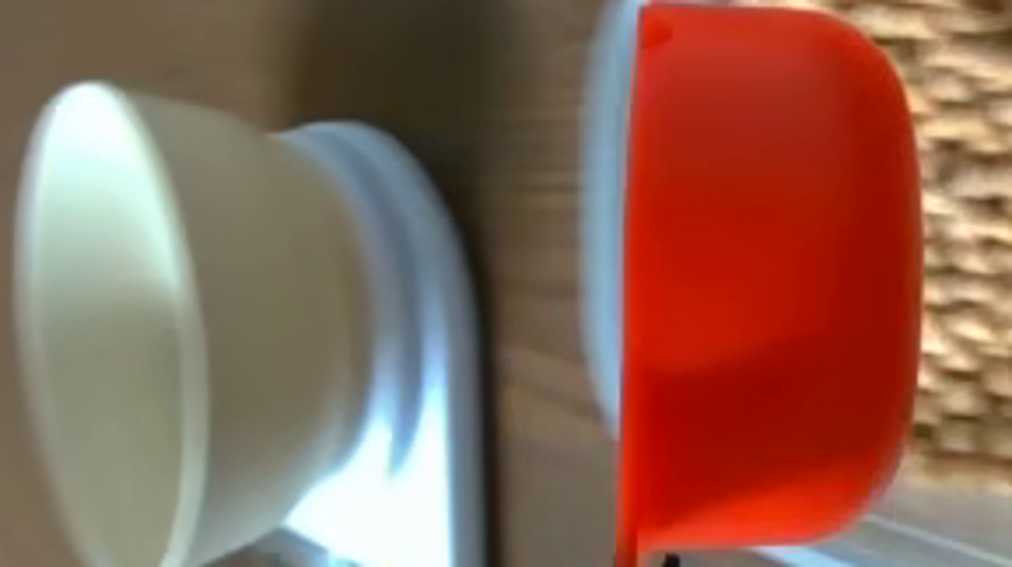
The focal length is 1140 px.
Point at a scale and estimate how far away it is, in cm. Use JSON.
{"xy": [372, 561], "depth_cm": 40.9}
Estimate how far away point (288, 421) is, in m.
0.341
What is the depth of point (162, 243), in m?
0.442
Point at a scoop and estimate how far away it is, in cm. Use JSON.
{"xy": [775, 169], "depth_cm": 9.8}
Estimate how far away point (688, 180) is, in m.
0.096
